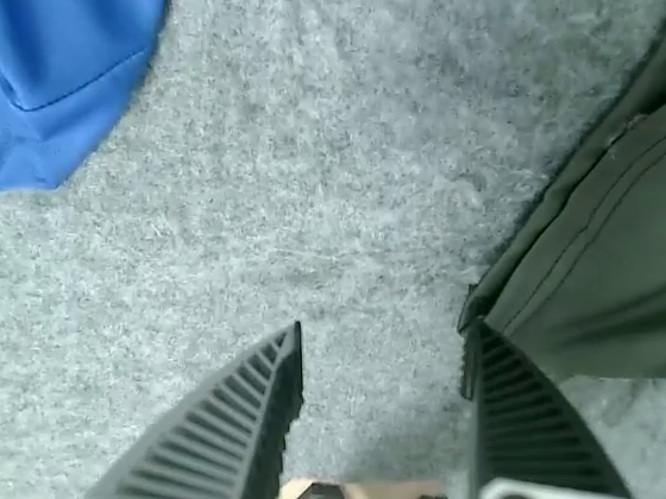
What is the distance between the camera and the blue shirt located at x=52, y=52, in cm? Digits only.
14.1
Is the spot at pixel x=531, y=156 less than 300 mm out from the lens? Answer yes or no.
yes
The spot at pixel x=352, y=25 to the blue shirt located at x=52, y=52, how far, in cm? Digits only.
8.3
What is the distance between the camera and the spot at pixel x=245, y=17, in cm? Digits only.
16.2
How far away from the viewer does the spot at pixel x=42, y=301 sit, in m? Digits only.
0.190
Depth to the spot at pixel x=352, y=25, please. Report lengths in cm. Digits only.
16.4
